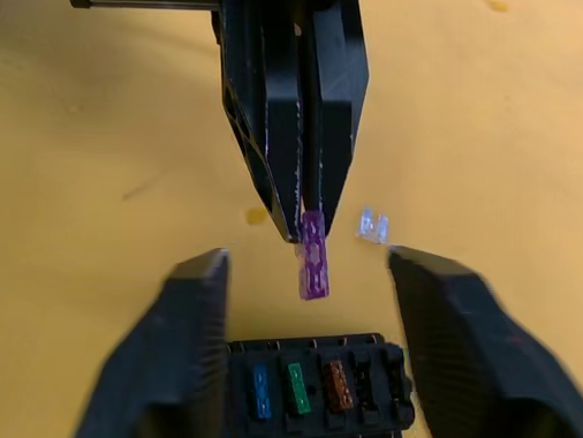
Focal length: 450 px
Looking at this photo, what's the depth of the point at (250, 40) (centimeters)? around 10.8cm
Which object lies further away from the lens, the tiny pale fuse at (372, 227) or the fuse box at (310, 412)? the tiny pale fuse
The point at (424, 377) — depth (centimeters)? around 8.3cm
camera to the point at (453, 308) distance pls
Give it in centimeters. around 7.1cm
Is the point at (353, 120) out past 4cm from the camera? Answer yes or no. yes
